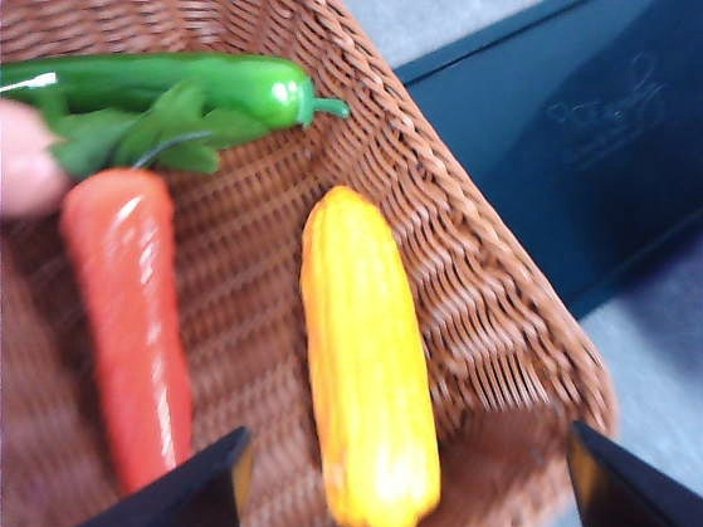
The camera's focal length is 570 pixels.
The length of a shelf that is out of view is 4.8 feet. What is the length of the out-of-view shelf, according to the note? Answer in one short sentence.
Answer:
The shelf is 4.8 feet long.
Estimate the gripper-frame move that brings the fingertips to the green pepper at [162, 88].
Answer:
To touch the green pepper at [162, 88], the robot must shift its gripper 10.3 cm to the left, 7.1 cm up and 14.6 cm forward.
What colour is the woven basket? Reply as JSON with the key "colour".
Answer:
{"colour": "brown"}
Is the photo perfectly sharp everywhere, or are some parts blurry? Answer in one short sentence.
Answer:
Some parts of the photo are blurry.
From the TCP, which is closer: the red carrot at [127, 332] or the corn at [369, 366]?
Answer:
The jaws are nearer to one of the red carrot at [127, 332] and the corn at [369, 366], namely the corn.
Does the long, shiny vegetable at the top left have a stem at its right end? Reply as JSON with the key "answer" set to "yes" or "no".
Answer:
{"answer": "yes"}
